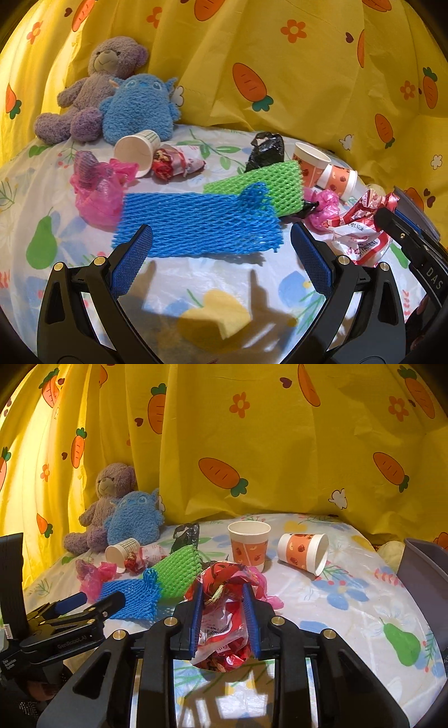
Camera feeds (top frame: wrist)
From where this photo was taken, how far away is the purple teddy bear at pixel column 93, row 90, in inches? I'd say 12.7 inches.
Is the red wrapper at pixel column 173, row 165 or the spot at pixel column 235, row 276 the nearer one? The spot at pixel column 235, row 276, it seems.
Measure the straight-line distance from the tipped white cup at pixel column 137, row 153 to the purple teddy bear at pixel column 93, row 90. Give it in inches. Roughly 12.9 inches.
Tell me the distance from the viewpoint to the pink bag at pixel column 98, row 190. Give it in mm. The pink bag at pixel column 98, row 190 sits about 140 millimetres away.
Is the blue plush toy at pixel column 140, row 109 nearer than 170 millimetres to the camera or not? No.
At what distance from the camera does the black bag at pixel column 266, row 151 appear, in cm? Somewhere near 21.1 centimetres.
